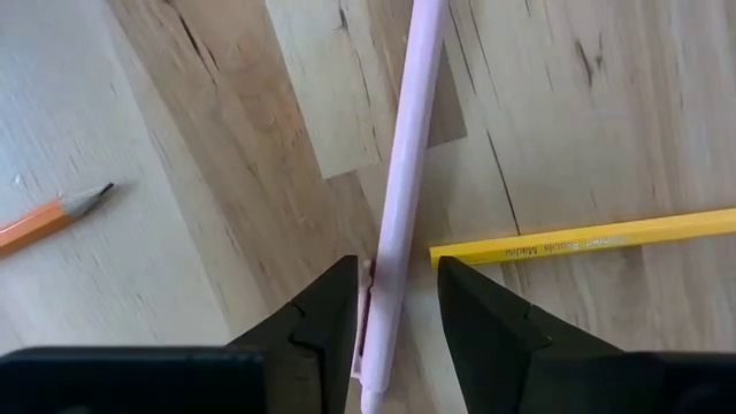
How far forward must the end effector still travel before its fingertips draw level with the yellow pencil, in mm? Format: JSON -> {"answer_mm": 5}
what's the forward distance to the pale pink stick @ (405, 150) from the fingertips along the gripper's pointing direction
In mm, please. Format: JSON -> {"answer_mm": 6}
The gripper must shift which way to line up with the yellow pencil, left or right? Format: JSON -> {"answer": "right"}
